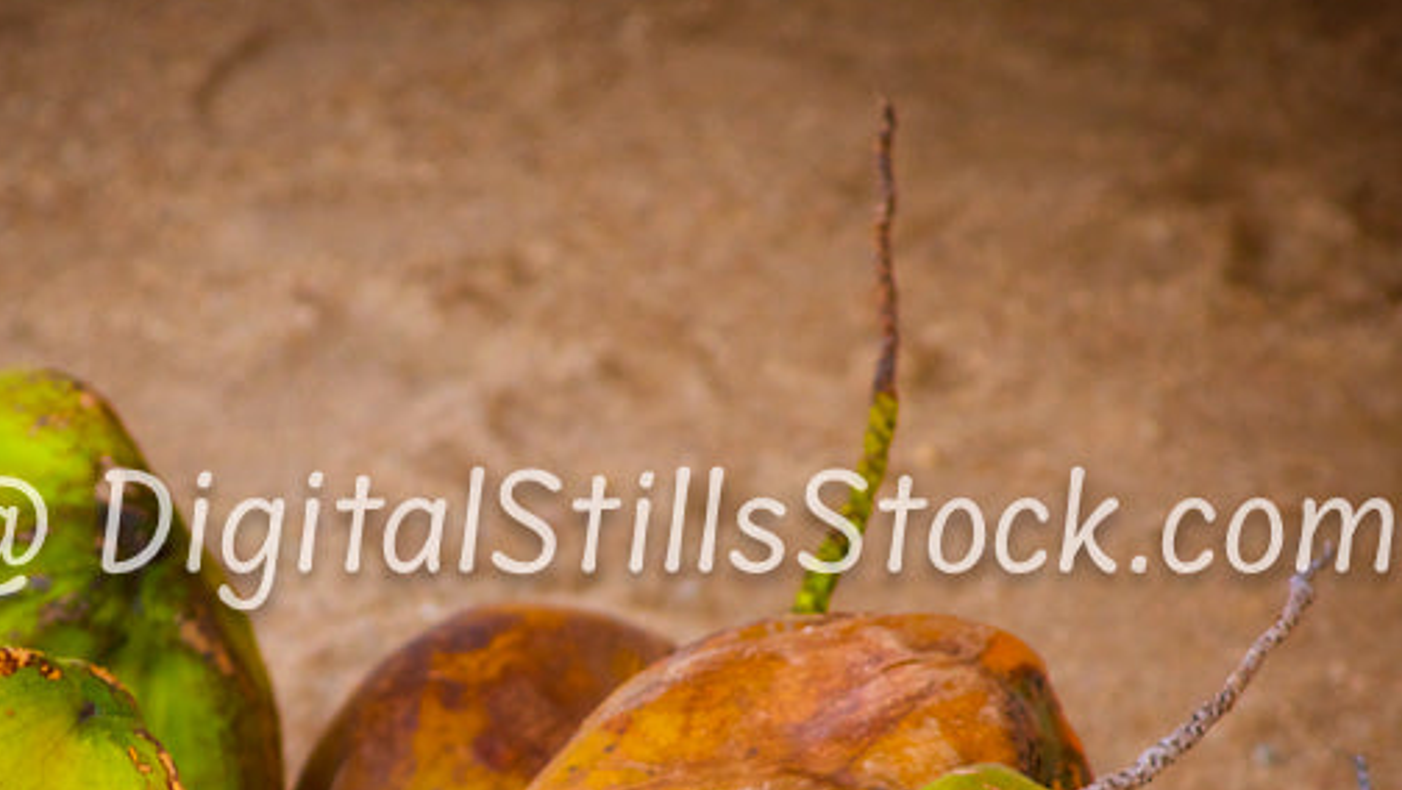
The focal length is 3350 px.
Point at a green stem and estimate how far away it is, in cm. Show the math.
Pixel: (880, 401)
Edges: (824, 613), (891, 107)
Apparent size = √((891 - 824)² + (613 - 107)²) = 510 px
Real size ≈ 17.8 cm
Distance = focal length × real size / apparent size = 3350 × 17.8 / 510 = 116.9 cm
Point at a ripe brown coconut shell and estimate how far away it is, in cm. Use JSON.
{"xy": [802, 744], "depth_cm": 116.0}
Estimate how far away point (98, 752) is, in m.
0.865
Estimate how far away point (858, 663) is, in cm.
118.3
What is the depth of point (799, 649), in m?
1.194
